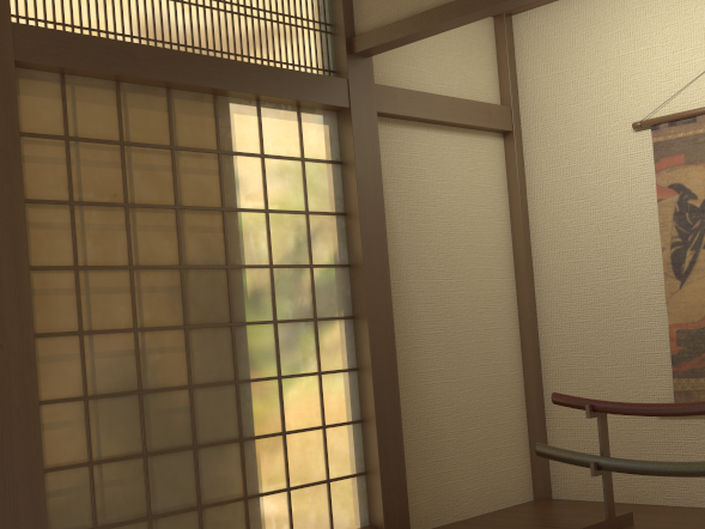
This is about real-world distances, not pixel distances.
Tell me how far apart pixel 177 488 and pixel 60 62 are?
1.74 meters

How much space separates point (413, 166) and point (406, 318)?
797 mm

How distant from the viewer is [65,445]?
388cm

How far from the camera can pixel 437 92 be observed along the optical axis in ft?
18.9

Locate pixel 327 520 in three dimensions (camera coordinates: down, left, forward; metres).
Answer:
(1.18, 0.12, 4.85)

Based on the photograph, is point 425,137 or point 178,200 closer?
point 178,200

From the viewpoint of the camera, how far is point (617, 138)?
5.78m

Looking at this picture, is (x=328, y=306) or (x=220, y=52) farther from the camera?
(x=328, y=306)

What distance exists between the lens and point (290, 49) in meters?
5.00

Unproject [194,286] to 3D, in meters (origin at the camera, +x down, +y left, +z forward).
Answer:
(0.09, 0.66, 4.42)

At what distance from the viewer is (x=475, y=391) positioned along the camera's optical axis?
5.74 metres

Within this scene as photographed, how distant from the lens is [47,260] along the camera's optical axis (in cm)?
392

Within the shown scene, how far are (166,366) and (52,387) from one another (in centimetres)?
54

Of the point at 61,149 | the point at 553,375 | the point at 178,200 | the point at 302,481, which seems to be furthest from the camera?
the point at 553,375

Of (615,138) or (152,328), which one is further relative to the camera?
(615,138)

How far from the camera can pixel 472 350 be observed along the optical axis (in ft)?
18.9

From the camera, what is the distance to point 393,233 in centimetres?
538

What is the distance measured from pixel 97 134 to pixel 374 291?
1598 mm

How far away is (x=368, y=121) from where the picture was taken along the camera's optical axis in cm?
521

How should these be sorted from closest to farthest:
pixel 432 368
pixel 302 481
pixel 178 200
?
pixel 178 200, pixel 302 481, pixel 432 368

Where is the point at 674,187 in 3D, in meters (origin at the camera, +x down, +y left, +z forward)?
(-0.39, -1.63, 5.55)

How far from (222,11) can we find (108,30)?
25.2 inches

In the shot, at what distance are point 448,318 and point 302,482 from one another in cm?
134
